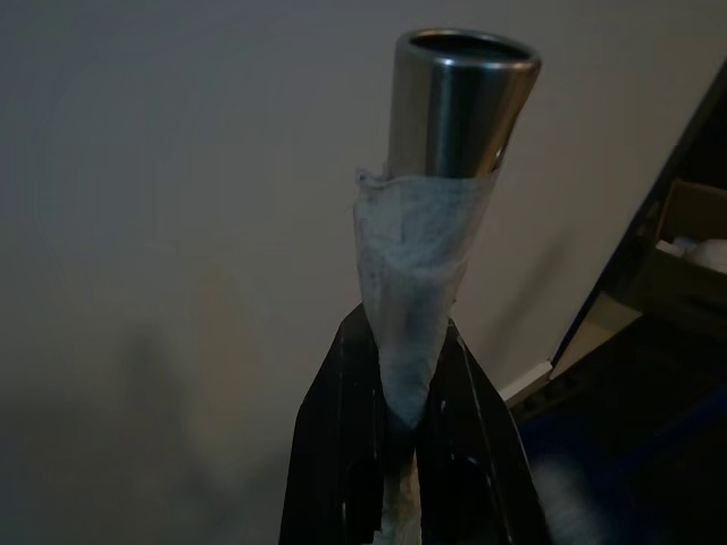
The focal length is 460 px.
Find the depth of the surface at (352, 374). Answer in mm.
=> 72 mm
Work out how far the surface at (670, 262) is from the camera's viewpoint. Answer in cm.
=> 90.1 cm
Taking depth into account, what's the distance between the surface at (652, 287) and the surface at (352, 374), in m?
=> 1.075 m
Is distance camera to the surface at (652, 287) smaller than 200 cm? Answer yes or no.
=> Yes
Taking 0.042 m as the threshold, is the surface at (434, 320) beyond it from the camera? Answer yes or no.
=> Yes
